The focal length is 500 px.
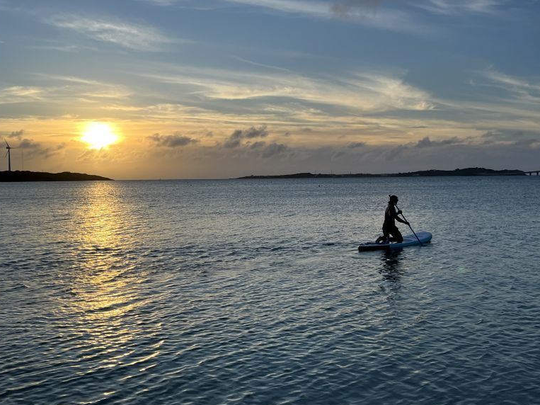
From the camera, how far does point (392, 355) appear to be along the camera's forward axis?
14492 mm

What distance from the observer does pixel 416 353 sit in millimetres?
14565

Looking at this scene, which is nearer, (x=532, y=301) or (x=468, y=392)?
(x=468, y=392)

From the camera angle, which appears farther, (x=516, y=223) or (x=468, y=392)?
(x=516, y=223)

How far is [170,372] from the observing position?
44.2ft

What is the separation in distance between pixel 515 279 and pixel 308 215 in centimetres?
4807

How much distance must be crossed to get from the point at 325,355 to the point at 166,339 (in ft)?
17.2

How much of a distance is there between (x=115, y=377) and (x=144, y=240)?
105 ft

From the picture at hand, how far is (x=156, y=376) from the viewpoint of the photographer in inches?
520

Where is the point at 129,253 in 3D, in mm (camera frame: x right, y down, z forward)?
(-10301, 3727, 36509)

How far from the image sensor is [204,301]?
69.2 ft

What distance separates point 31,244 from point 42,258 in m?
8.48

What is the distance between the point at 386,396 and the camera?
11917 millimetres

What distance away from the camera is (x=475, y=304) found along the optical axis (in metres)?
19.9

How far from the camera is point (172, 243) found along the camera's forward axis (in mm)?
41435

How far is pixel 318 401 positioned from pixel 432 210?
7248 cm

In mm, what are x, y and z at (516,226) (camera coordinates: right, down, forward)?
(25766, 2482, 51569)

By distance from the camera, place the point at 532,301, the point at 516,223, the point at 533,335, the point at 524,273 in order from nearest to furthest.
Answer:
the point at 533,335
the point at 532,301
the point at 524,273
the point at 516,223

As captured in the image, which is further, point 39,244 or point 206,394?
point 39,244

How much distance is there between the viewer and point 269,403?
38.2ft

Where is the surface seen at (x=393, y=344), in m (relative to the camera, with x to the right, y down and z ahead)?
(3.86, 4.42, 15.40)

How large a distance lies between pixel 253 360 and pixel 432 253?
2284 centimetres

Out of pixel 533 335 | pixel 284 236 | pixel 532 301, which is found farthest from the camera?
pixel 284 236
